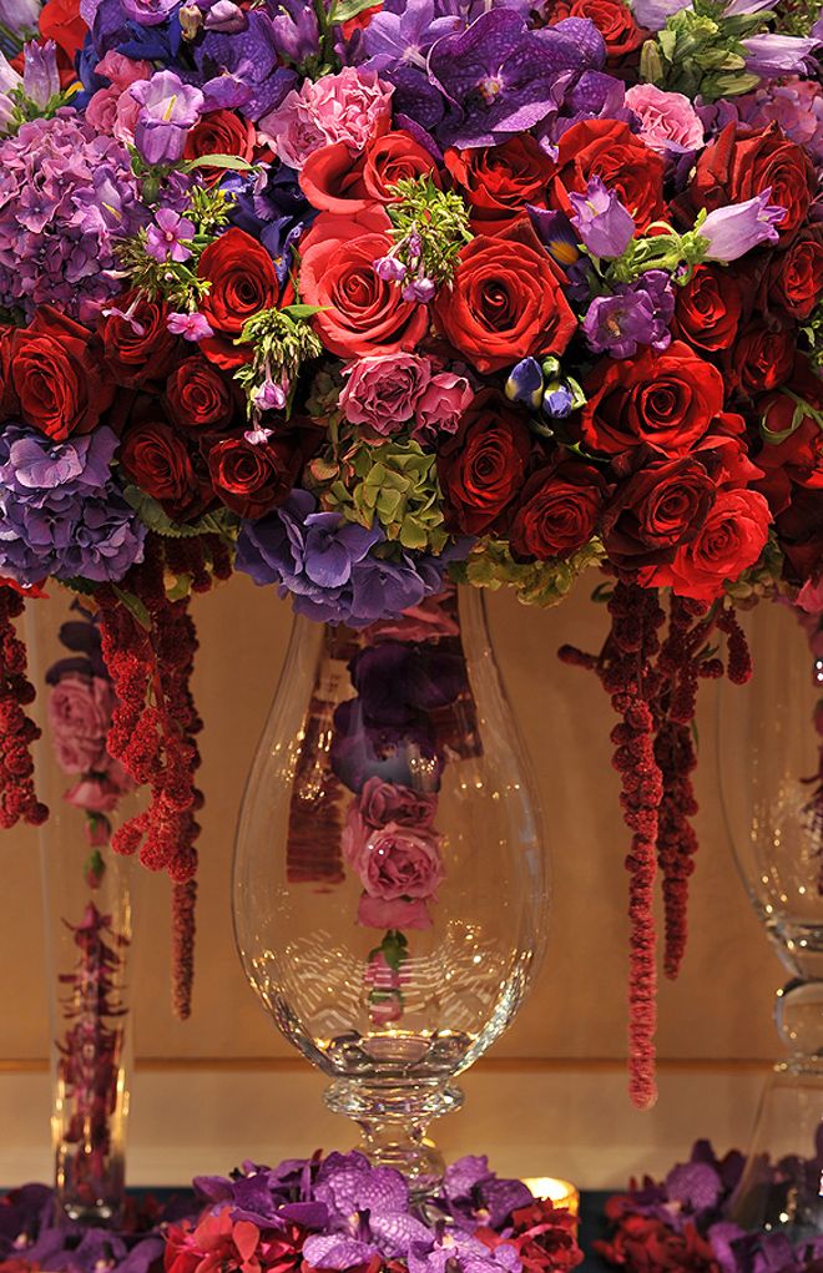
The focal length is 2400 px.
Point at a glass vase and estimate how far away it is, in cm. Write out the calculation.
Position in the image: (84, 914)
Endpoints: (74, 604), (95, 1220)
Size in the image = √((95 − 74)² + (1220 − 604)²) = 616 px
Real size ≈ 34.4 cm
Depth = focal length × real size ÷ size in the image = 2400 × 34.4 ÷ 616 = 134.0 cm
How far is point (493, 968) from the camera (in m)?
1.173
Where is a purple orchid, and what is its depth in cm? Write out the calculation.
Position in the image: (501, 76)
Endpoints: (438, 129), (591, 23)
Size in the image = √((591 − 438)² + (129 − 23)²) = 186 px
Real size ≈ 8.2 cm
Depth = focal length × real size ÷ size in the image = 2400 × 8.2 ÷ 186 = 105.8 cm
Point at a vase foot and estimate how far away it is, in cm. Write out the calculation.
Position in the image: (398, 1124)
Endpoints: (337, 1080), (445, 1163)
Size in the image = √((445 − 337)² + (1163 − 1080)²) = 136 px
Real size ≈ 6.8 cm
Depth = focal length × real size ÷ size in the image = 2400 × 6.8 ÷ 136 = 120.0 cm
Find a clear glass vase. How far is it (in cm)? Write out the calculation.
Position in the image: (392, 864)
Endpoints: (392, 625), (392, 1160)
Size in the image = 1160 − 625 = 535 px
Real size ≈ 26.1 cm
Depth = focal length × real size ÷ size in the image = 2400 × 26.1 ÷ 535 = 117.1 cm
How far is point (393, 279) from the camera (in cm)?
103.3
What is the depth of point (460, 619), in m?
1.188
